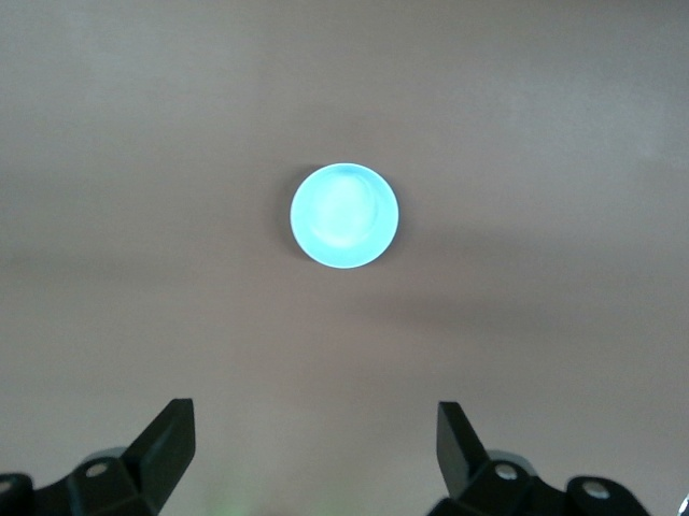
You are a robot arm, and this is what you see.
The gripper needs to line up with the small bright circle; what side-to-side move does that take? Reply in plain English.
The arm's lateral step to align the jaws with the small bright circle is 1.1 centimeters to the right.
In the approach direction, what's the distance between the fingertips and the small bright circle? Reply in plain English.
The along-axis distance from the fingertips to the small bright circle works out to 35.4 centimeters.
